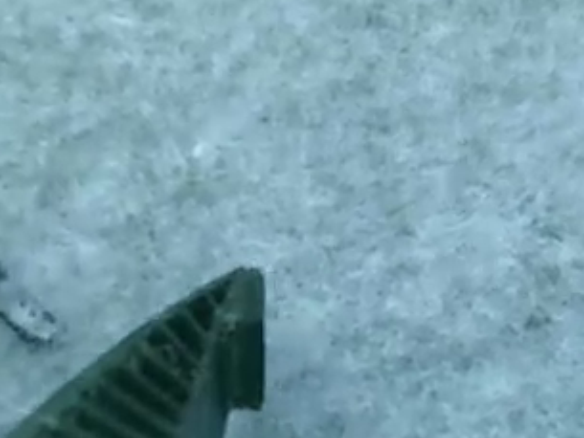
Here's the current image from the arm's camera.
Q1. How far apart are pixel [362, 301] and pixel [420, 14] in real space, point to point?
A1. About 0.046 metres

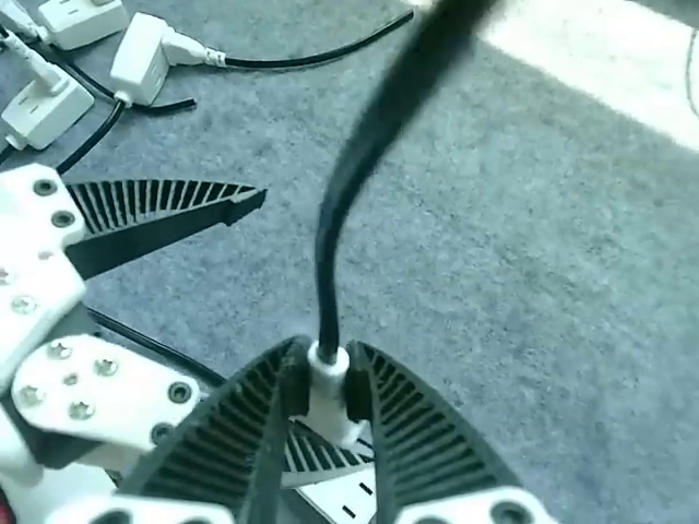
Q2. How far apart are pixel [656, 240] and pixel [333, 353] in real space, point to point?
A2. About 0.211 metres

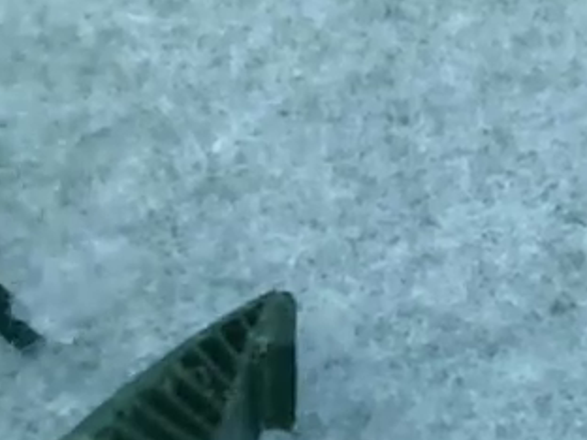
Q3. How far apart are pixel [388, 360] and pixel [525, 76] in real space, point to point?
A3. About 0.049 metres

